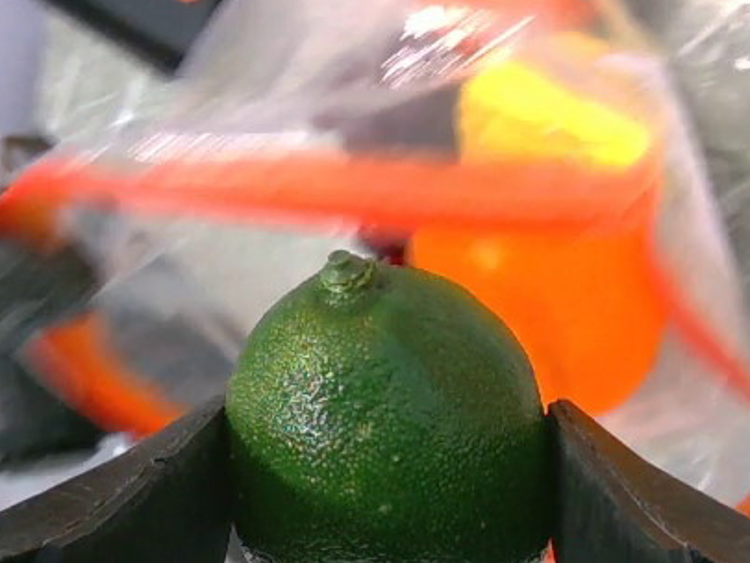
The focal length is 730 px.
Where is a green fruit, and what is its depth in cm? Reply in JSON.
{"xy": [391, 437], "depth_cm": 11.3}
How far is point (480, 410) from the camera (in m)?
0.117
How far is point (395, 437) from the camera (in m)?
0.113
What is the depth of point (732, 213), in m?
0.265
